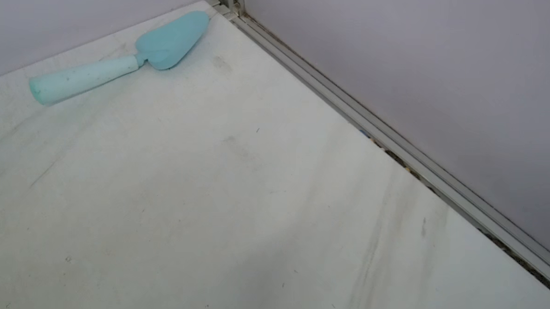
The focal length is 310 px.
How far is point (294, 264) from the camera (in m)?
0.230
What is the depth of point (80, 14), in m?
0.394
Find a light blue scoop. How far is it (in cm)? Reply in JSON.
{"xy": [165, 44], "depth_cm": 36.2}
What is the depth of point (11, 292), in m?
0.218
